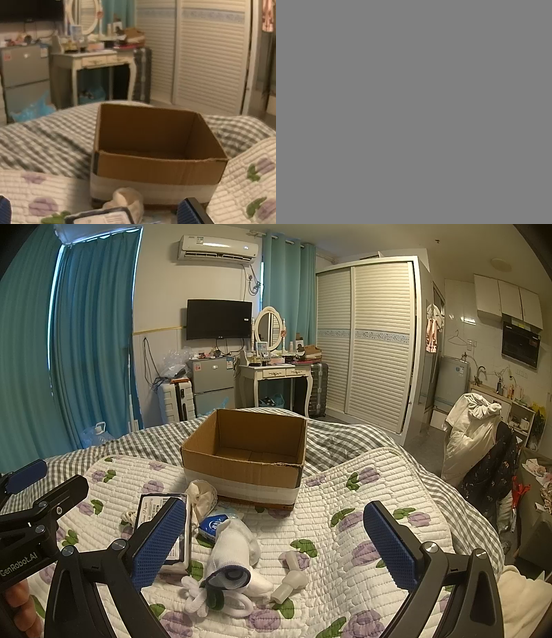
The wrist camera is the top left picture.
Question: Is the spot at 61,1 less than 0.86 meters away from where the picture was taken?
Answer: No.

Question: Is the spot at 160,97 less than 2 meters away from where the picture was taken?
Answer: No.

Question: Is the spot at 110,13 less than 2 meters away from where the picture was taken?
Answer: No.

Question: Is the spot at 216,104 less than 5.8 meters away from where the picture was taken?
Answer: Yes.

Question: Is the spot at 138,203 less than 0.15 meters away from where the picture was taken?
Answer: No.

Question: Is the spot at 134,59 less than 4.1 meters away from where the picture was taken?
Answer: Yes.

